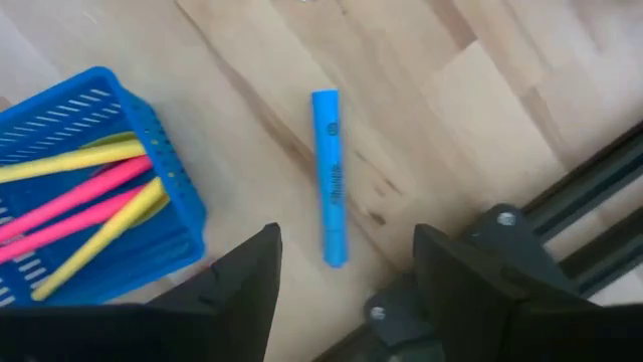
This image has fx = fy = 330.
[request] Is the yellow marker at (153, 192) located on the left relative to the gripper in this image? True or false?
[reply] true
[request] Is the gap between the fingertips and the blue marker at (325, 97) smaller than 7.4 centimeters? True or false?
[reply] false
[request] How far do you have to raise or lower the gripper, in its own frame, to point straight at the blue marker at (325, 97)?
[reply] up 3.5 centimeters
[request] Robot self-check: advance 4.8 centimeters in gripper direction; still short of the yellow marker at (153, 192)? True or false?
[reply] true
